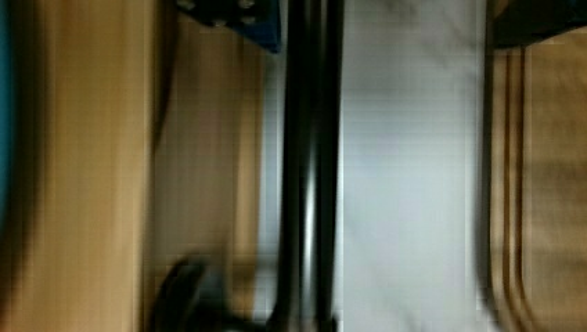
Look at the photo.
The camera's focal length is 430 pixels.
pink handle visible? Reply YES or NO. NO.
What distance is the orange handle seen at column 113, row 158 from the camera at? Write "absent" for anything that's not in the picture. absent
Where in the image can you see the handle? Write "absent" for anything that's not in the picture. column 312, row 166
Pick the farther one: the spot at column 342, row 206 or the spot at column 144, row 96. The spot at column 342, row 206.
